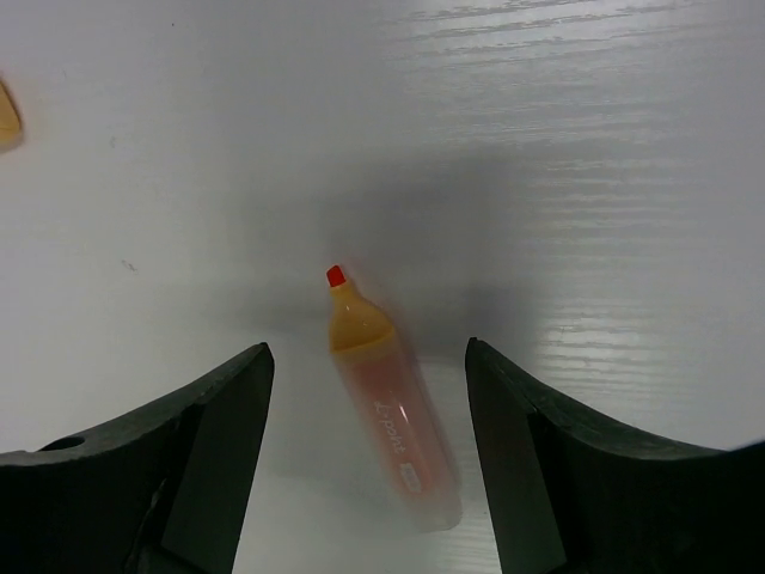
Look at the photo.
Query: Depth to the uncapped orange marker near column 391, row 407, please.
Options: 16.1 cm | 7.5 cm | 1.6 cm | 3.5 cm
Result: 16.1 cm
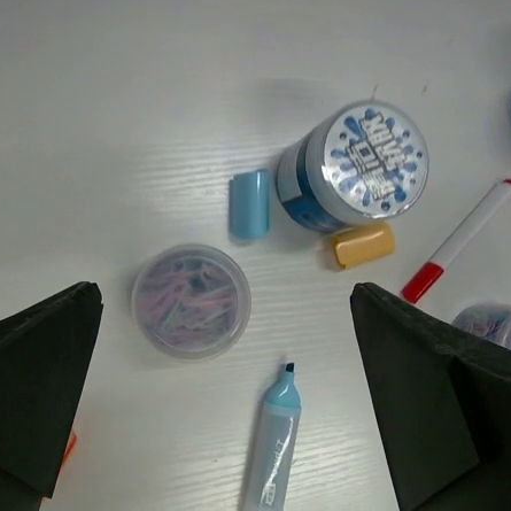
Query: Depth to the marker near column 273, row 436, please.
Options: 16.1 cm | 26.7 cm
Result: 26.7 cm
